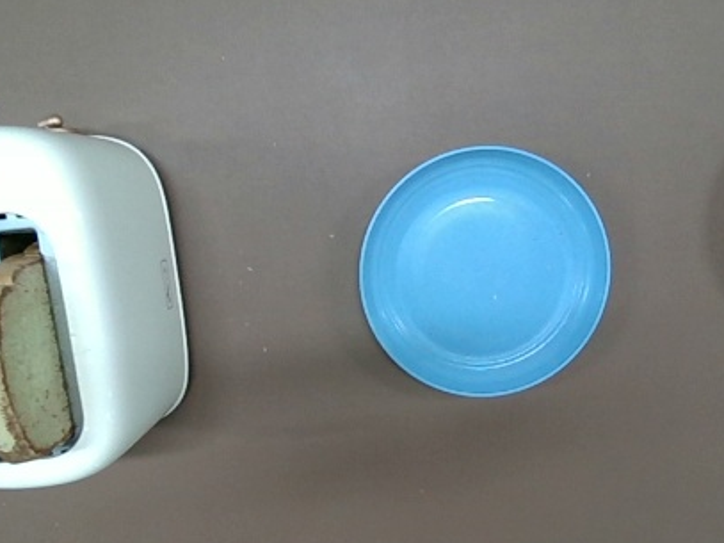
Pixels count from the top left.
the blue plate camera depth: 56.2 centimetres
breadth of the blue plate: 19.9 centimetres
